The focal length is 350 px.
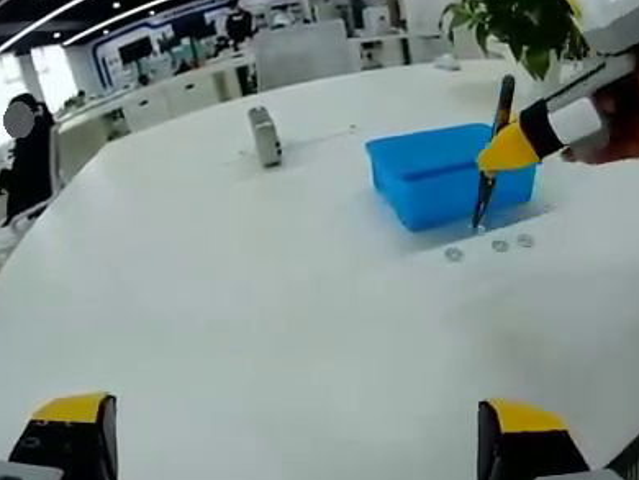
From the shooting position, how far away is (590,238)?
0.267 metres

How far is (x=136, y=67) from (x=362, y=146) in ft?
16.950

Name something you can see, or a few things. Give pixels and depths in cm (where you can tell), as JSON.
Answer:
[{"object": "washers", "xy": [498, 244], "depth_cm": 28.9}, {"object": "container", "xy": [446, 174]}]

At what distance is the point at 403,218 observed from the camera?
321 millimetres

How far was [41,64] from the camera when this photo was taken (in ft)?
11.916

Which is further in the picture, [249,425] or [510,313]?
[510,313]

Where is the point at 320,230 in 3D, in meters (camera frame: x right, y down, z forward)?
(0.001, -0.010, 0.352)

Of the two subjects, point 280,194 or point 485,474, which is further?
point 280,194

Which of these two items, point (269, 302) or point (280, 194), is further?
point (280, 194)

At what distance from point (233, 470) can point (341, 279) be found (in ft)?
0.571

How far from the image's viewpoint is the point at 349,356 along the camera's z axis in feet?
0.744

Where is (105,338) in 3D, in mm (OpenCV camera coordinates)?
(-197, 93, 268)

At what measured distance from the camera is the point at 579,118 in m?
0.143

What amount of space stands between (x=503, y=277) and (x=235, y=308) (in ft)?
0.738

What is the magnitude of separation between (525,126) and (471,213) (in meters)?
0.156

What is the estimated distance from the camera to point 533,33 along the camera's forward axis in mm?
507

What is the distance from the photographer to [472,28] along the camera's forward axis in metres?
0.641

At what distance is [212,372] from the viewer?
9.06 inches
